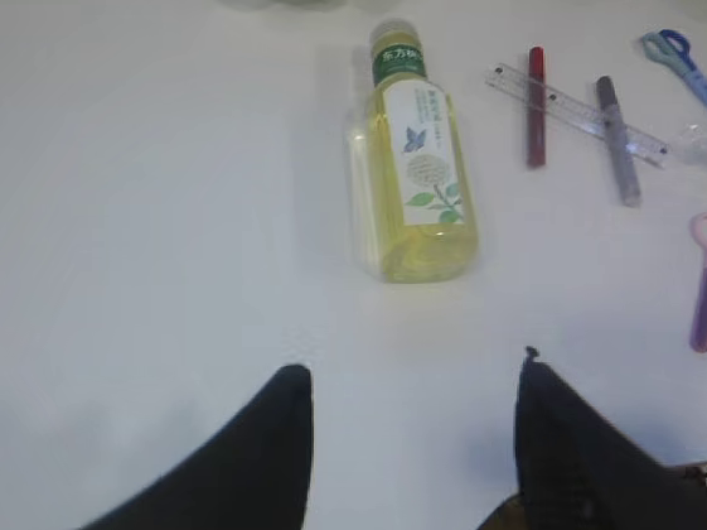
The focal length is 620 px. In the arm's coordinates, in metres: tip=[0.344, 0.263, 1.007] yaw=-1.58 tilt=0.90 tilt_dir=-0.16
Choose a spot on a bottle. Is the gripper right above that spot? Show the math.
Bottle: pixel (426, 239)
Going straight down, the gripper lands at: (321, 528)
Gap right in the image ≈ 0.048 m
Gap up in the image ≈ 0.154 m
Image right, in the arm's axes = (cos(yaw), sin(yaw)) = (cos(-1.58), sin(-1.58)) = (-0.009, -1.000)
Image up, in the arm's axes = (-sin(yaw), cos(yaw)) = (1.000, -0.009)
Move = gap right × image right + gap up × image up = 0.048 × (-0.009, -1.000) + 0.154 × (1.000, -0.009) = (0.154, -0.049) m
New position = tip + move = (0.344, 0.263) + (0.154, -0.049) = (0.498, 0.214) m
Distance to move = √(0.154² + (-0.049)²) = 0.162 m
Lined up (within 0.02 m)? 0.162 ≥ 0.02, so no
